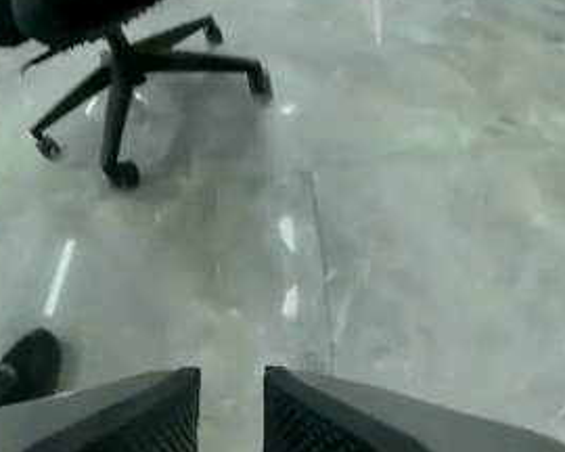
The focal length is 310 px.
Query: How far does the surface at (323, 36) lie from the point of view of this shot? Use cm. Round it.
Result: 86 centimetres
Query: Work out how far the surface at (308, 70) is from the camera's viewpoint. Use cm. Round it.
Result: 77 centimetres
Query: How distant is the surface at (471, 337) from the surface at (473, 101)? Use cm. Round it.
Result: 51 centimetres
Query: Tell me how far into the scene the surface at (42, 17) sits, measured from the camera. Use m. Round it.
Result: 0.31 metres
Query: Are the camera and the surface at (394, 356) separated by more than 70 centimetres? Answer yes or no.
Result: no
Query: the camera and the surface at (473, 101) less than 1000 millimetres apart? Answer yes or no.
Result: yes
